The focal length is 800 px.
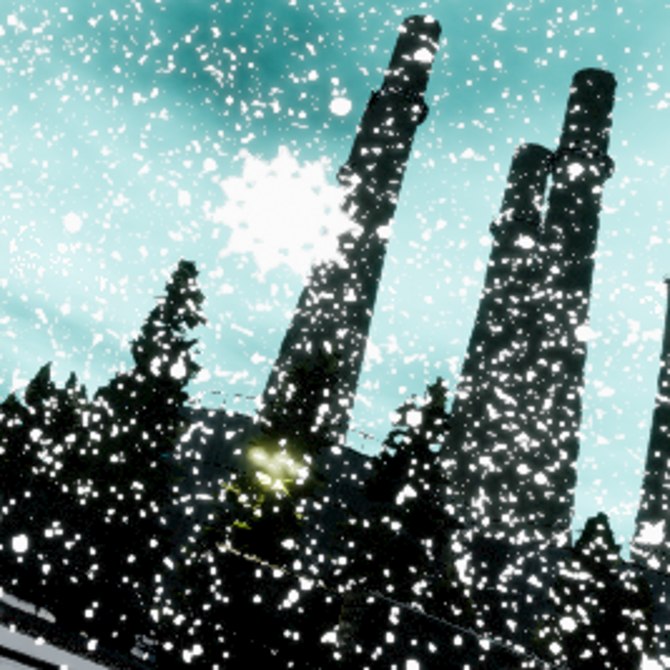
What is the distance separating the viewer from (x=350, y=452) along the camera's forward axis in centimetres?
4597

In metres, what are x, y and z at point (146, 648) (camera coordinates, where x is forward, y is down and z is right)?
(34.53, 12.83, -8.22)

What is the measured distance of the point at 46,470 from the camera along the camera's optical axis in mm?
47950

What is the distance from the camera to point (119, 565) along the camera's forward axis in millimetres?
30162

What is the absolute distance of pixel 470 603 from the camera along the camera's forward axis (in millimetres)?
42448

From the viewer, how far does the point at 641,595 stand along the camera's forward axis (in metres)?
44.6

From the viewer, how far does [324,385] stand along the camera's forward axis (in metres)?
40.5

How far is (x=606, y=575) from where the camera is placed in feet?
149

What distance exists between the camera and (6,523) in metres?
27.9

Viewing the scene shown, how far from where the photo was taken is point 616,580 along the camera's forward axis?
165 feet

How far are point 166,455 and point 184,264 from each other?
1162 centimetres

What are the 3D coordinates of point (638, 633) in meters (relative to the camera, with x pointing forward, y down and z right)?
(44.42, 13.63, 13.45)

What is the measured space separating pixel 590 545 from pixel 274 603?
763 inches

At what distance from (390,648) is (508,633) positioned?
2483 centimetres

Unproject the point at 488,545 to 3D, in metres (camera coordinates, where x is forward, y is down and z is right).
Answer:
(55.50, 12.60, 8.55)

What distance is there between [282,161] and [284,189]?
0.06 ft
